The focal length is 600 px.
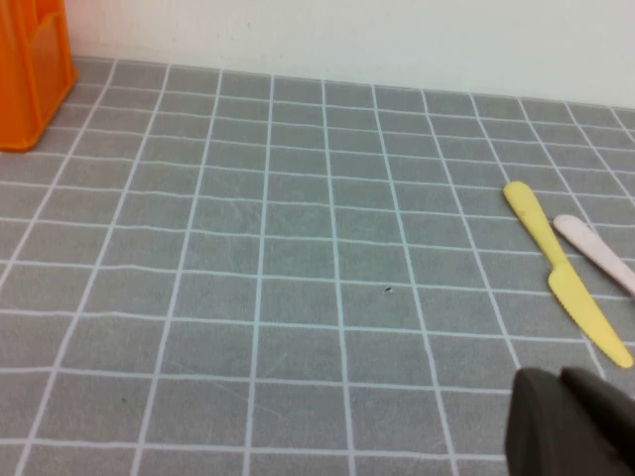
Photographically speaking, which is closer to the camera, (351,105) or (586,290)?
(586,290)

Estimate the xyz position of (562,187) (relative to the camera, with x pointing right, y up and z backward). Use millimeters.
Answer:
(196, 50, -483)

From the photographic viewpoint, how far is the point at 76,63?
1.759ft

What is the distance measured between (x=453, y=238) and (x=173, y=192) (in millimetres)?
201

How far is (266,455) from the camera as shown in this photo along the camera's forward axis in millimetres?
290

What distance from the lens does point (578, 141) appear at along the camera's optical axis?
53.6 centimetres

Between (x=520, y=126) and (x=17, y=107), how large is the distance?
40.9 centimetres

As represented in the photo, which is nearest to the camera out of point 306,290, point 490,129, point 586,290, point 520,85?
point 306,290

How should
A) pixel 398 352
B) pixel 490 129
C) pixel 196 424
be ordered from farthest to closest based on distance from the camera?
pixel 490 129
pixel 398 352
pixel 196 424

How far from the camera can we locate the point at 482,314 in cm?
37.7

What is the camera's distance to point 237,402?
0.31 meters

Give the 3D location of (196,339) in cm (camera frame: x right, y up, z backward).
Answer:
(-6.6, -4.9, -33.3)

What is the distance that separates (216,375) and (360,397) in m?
0.08

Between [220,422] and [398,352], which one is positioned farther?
[398,352]

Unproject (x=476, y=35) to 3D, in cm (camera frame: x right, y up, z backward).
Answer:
(14.6, 19.6, -54.9)

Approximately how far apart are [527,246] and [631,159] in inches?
6.78

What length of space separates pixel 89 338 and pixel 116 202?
11.8cm

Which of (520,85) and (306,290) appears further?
(520,85)

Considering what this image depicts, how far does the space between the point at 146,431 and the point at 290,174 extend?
0.23m

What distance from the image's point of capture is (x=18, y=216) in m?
0.39

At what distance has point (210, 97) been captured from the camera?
0.53 m

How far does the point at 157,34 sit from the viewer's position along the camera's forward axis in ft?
1.78

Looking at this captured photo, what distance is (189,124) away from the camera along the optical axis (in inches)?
19.40
